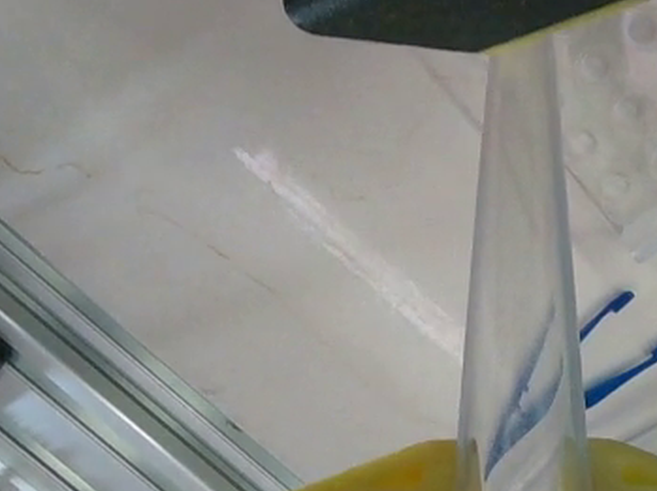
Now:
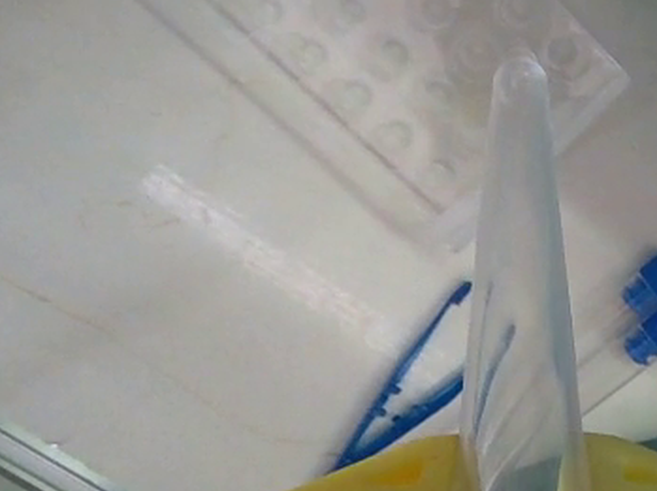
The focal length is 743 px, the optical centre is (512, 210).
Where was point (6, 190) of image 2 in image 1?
[209, 150]
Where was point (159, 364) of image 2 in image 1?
[319, 330]
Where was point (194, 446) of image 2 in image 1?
[338, 414]
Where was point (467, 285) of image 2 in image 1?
[628, 295]
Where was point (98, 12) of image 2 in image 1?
out of view
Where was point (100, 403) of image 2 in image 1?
[258, 360]
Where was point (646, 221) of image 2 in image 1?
out of view
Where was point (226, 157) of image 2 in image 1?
[419, 143]
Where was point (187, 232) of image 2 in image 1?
[369, 210]
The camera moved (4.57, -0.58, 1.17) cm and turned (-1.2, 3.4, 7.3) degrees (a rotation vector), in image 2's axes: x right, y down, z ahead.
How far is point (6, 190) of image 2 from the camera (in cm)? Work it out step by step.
Same point in image 1: (209, 150)
Lens distortion: small
Without the rotation = (209, 150) rotated by (1.2, -3.4, -7.3) degrees = (149, 176)
Parallax in x = 149 − 6 = 143 px
Pixels from centre = 149 − 512 = -363 px
Depth = (focal length × move right − pixels from centre × move ahead) / parallax = (743 × 4.57 − (-363) × 1.17) / 143 = (3395.51 − (-424.71)) / 143 = 3820.22 / 143 = 26.7 cm
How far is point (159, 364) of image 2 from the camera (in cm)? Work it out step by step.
Same point in image 1: (319, 330)
Lens distortion: small
Without the rotation = (319, 330) rotated by (1.2, -3.4, -7.3) degrees = (288, 343)
Parallax in x = 288 − 159 = 129 px
Pixels from centre = 288 − 512 = -224 px
Depth = (focal length × move right − pixels from centre × move ahead) / parallax = (743 × 4.57 − (-224) × 1.17) / 129 = (3395.51 − (-262.08)) / 129 = 3657.59 / 129 = 28.4 cm
